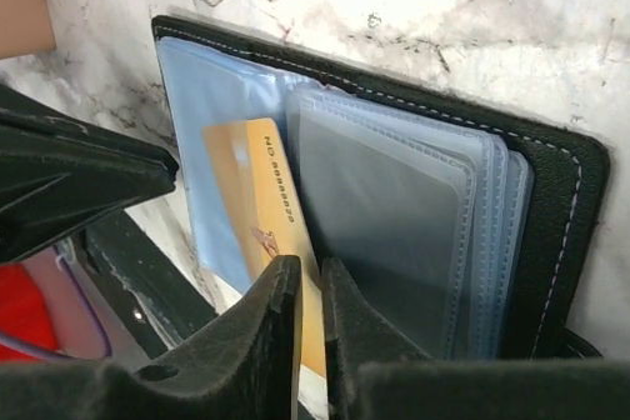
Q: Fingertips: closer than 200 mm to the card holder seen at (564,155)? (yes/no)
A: yes
